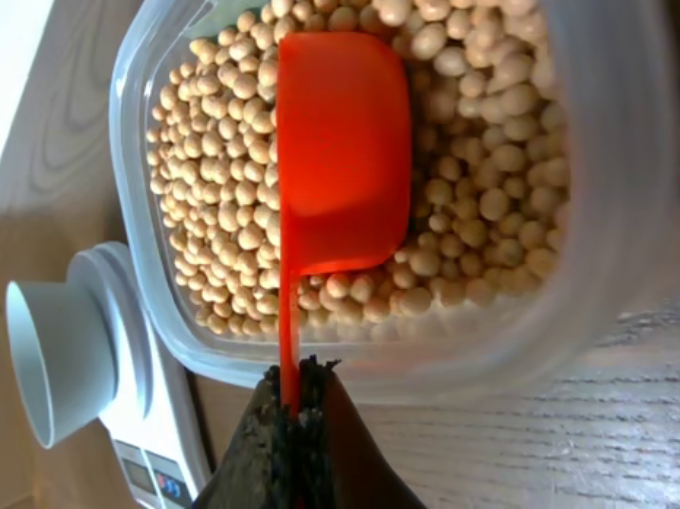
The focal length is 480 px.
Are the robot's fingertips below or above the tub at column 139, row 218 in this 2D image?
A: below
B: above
A
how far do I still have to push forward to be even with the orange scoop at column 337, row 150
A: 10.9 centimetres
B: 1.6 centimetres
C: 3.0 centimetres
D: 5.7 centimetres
C
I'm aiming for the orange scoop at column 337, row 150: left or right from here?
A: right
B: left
A
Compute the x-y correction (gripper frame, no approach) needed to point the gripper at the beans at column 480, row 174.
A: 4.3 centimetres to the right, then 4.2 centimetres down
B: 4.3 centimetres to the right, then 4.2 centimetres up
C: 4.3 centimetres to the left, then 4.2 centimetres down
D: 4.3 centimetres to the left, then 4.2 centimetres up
B
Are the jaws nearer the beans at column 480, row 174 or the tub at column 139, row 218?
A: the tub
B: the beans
B
